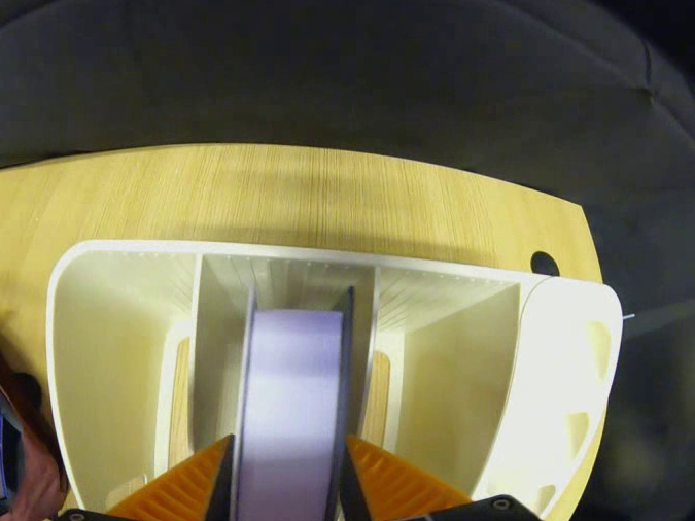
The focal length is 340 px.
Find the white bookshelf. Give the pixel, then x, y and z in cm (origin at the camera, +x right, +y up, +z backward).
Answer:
(109,355), at (-15.7, -6.9, -17.2)

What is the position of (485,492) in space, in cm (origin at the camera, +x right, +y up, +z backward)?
(9.0, -14.0, -13.2)

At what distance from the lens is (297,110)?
0.28 meters

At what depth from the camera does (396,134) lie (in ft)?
1.06

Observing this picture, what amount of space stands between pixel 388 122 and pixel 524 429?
0.980 ft

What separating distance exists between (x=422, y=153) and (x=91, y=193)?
0.41 metres

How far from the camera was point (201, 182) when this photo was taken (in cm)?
34.6

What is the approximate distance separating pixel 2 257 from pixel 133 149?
25.5 cm

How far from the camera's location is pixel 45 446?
0.18 metres

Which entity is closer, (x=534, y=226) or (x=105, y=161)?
(x=105, y=161)

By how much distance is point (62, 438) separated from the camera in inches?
4.10

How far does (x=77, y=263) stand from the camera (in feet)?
0.40

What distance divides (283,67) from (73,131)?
25.6cm

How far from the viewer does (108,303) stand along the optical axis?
167mm

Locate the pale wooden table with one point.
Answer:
(253,197)

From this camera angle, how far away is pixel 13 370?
0.22 meters

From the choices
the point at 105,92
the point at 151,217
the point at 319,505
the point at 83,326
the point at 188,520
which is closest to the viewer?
the point at 188,520

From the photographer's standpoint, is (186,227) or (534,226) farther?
(534,226)

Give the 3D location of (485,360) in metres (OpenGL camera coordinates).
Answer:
(0.086, -0.064, -0.181)
